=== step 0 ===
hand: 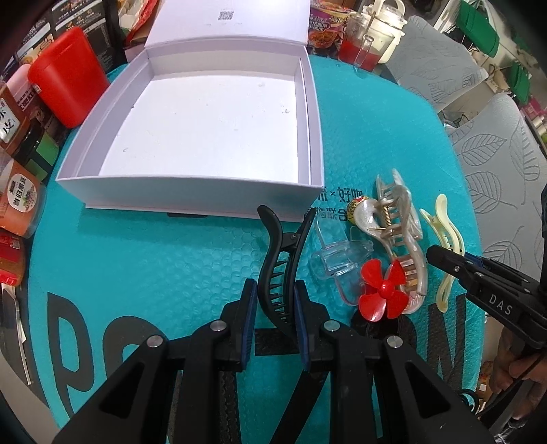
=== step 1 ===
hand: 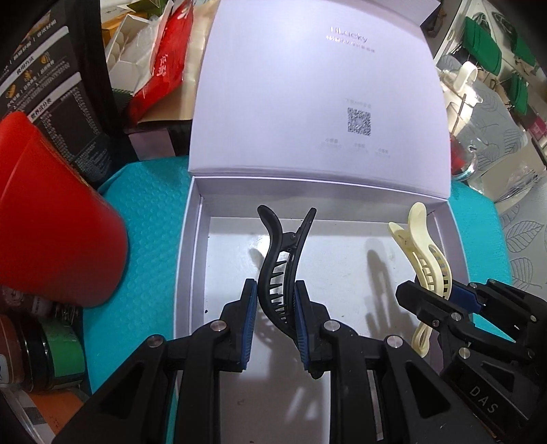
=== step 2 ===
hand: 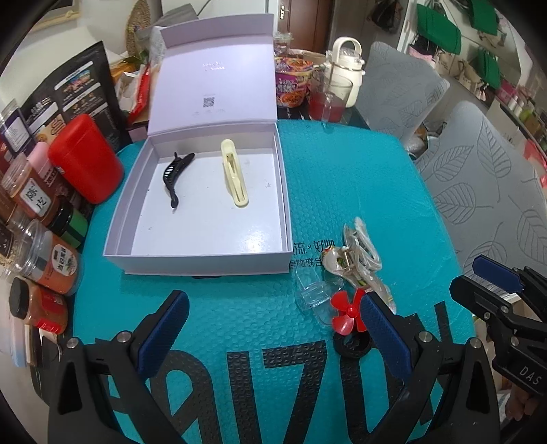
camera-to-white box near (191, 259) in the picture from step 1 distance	12 centimeters
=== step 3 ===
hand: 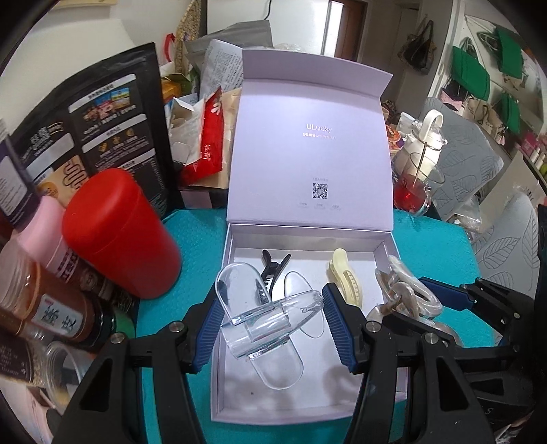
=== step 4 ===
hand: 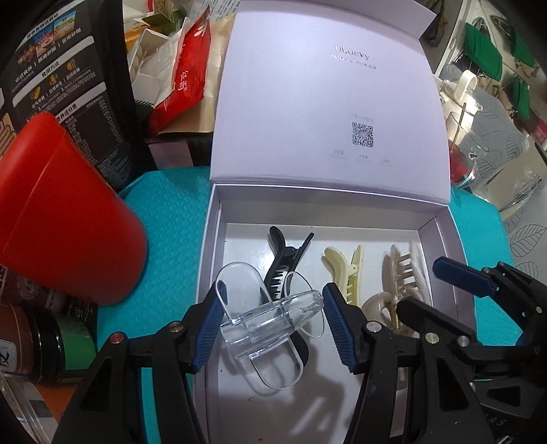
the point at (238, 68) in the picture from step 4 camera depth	13 centimeters
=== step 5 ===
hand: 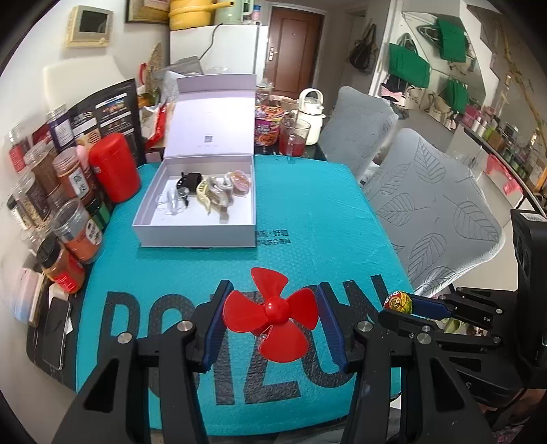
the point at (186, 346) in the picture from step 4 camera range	7 centimeters
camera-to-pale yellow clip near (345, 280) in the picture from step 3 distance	24 centimeters
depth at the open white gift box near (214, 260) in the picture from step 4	14 centimeters
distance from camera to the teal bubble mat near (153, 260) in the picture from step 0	15 centimeters
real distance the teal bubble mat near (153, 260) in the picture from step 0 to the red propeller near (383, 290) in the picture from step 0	18 centimeters
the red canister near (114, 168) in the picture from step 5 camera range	35 centimeters
